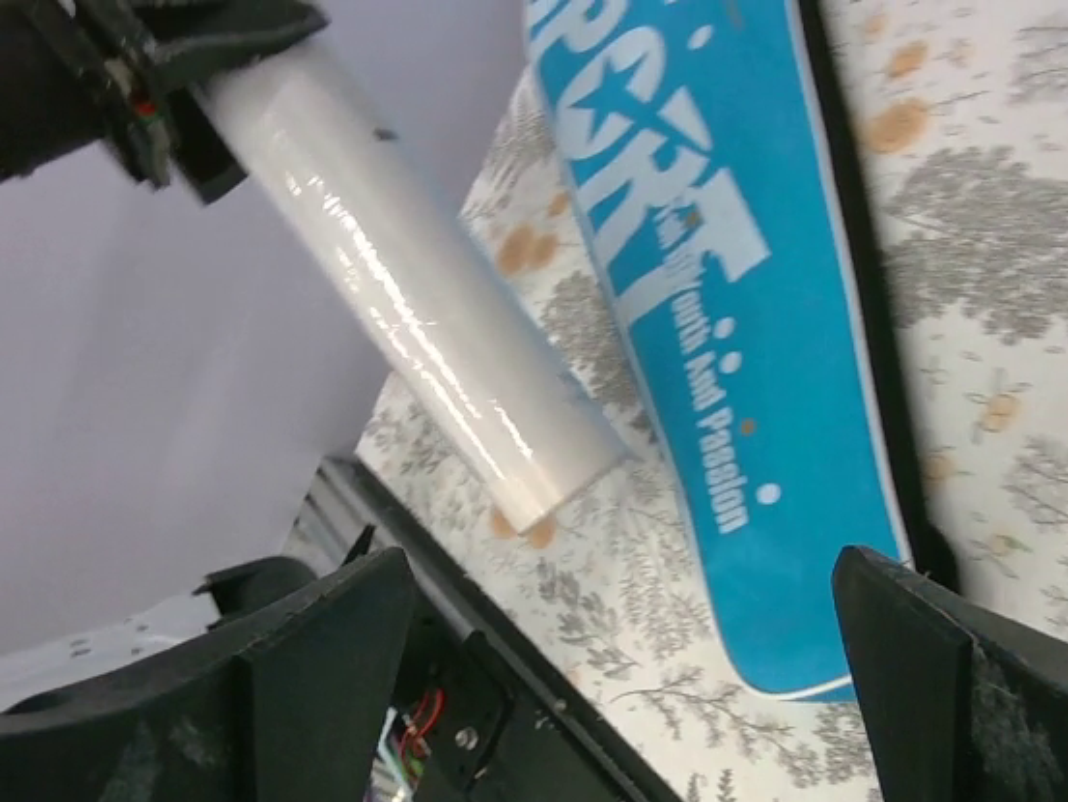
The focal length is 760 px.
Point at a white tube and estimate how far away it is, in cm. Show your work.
Location: (449, 323)
Edges: (256, 66), (574, 491)
Apparent span = sqrt((574 - 256)**2 + (491 - 66)**2) = 531 px
Real span ~ 22.9 cm
Distance from the camera = focal length * real span / apparent span = 760 * 22.9 / 531 = 32.8 cm
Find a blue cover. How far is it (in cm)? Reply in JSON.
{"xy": [684, 105], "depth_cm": 48.3}
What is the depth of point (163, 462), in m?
0.674
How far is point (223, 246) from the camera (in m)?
0.637
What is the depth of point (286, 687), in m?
0.097
